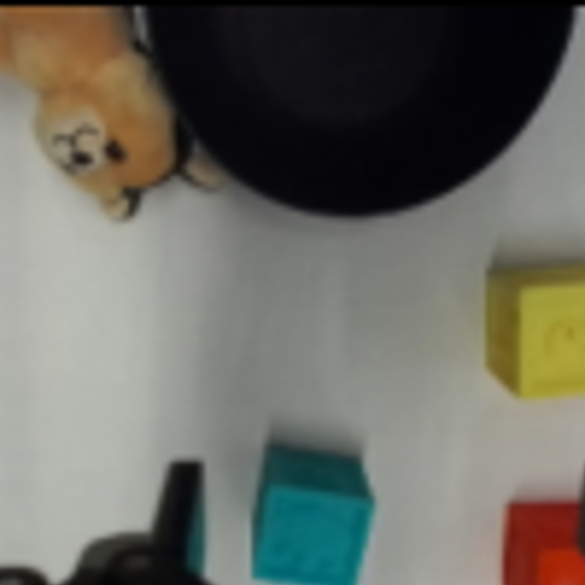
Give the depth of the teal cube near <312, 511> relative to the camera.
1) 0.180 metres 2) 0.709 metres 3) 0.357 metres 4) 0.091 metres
3

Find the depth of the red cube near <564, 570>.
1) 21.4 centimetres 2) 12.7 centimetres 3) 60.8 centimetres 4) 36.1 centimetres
4

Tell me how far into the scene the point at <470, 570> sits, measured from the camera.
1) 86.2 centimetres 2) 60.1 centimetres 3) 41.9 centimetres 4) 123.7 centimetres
3

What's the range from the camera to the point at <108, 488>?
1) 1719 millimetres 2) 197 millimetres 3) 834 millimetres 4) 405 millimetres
4

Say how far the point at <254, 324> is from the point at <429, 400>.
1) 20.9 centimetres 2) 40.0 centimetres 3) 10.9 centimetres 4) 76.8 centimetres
3

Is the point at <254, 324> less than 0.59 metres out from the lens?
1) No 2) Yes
2

